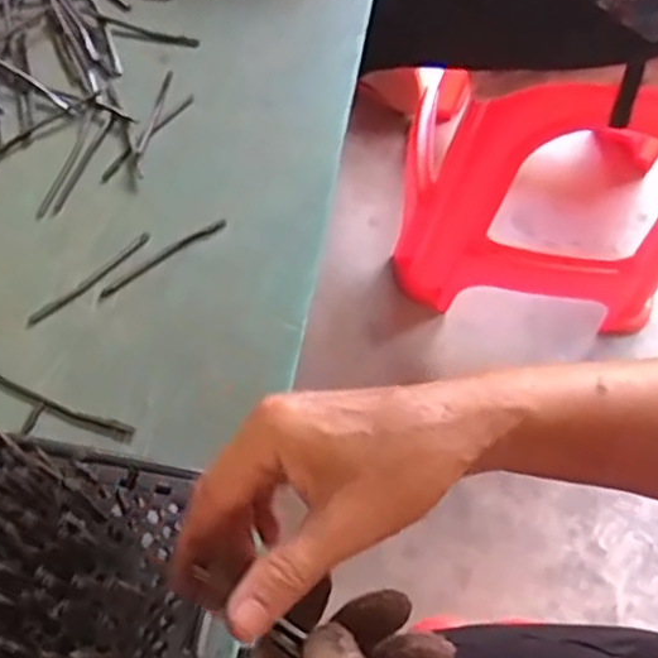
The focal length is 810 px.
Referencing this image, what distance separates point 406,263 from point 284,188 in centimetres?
71.0

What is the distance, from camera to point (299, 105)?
0.62 m

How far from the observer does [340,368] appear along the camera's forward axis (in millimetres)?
1345

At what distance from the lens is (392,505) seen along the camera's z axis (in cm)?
31.0

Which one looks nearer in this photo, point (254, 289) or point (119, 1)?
point (254, 289)

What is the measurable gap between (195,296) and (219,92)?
6.74 inches

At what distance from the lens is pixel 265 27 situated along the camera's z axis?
0.66m

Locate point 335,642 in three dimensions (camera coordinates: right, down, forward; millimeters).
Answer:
(2, 121, 312)

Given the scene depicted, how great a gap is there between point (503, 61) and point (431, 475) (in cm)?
64.9

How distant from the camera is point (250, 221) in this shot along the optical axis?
556 millimetres

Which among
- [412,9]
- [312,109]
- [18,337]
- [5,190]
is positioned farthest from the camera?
[412,9]

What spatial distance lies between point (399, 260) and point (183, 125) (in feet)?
2.37

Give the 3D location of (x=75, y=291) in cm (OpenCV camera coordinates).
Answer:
(-16.6, -2.5, 52.7)

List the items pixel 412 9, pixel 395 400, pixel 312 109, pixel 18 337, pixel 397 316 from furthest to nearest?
pixel 397 316, pixel 412 9, pixel 312 109, pixel 18 337, pixel 395 400

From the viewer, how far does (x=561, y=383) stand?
1.107 feet

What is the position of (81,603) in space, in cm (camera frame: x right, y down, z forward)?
(-10.8, 11.9, 34.7)

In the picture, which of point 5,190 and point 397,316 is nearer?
point 5,190

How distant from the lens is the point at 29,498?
1.186 ft

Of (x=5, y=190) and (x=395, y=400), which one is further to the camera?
(x=5, y=190)

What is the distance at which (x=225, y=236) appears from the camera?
1.810ft

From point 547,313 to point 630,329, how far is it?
12.4 centimetres

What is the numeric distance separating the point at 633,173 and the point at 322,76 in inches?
37.21

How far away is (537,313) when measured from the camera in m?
1.30
